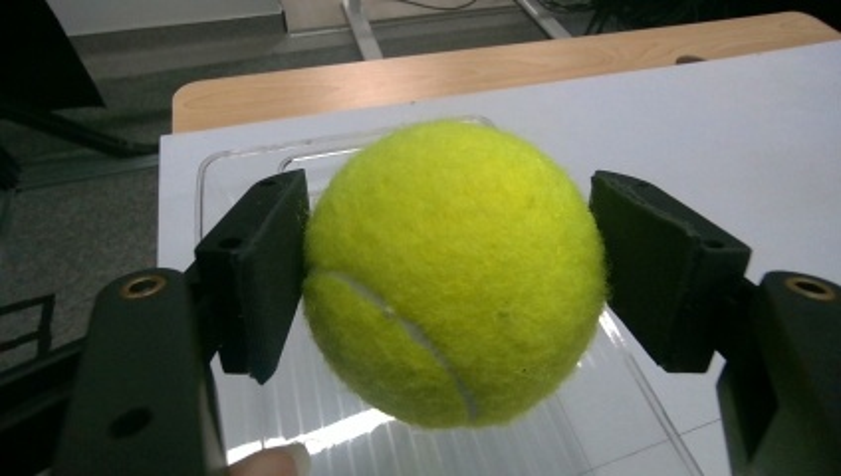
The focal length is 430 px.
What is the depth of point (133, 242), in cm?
105.6
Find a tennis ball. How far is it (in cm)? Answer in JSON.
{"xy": [453, 282], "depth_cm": 8.1}
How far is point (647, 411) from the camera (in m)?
0.232
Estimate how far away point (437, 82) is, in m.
0.435
